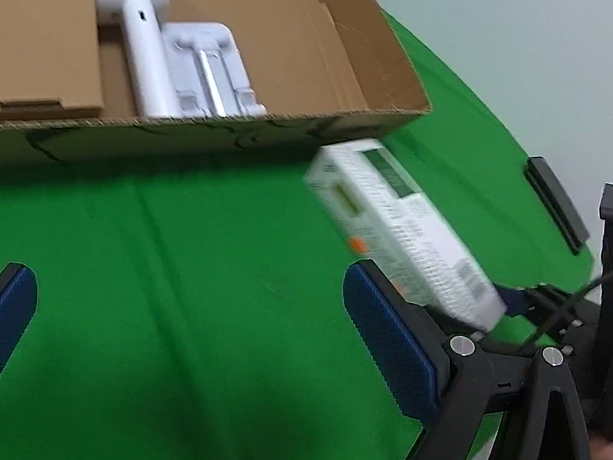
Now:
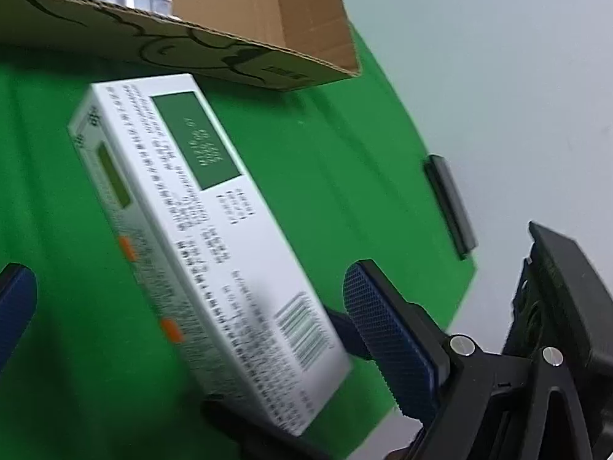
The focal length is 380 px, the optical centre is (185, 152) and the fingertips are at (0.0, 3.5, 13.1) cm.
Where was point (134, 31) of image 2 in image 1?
[226, 131]
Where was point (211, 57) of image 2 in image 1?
[295, 133]
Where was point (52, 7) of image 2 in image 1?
[157, 129]
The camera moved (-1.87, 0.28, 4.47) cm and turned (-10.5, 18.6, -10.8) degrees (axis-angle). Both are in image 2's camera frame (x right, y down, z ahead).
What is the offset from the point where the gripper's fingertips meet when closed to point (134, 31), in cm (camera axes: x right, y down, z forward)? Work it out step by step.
Same point in image 1: (226, 131)
Lens distortion: too large to triangulate
Estimated depth ≈ 18.5 cm
Right of the camera ≈ -2.6 cm
Down from the camera ≈ -6.1 cm
Offset = (right, down, depth) - fingertips = (-2.6, -6.1, 18.5) - (0.0, 3.5, 13.1) = (-2.6, -9.6, 5.4) cm
Between the fingers? no
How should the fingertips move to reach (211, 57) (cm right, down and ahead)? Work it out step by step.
Same point in image 1: (295, 133)
Lens distortion: too large to triangulate
Estimated depth ≈ 23.1 cm
Right of the camera = (x - centre x) × depth / focal length = (211 - 185) × 23.1 / 380 = 1.6 cm
Down from the camera = (y - centre y) × depth / focal length = (57 - 152) × 23.1 / 380 = -5.8 cm
Offset = (right, down, depth) - fingertips = (1.6, -5.8, 23.1) - (0.0, 3.5, 13.1) = (1.6, -9.3, 10.0) cm
Between the fingers? no
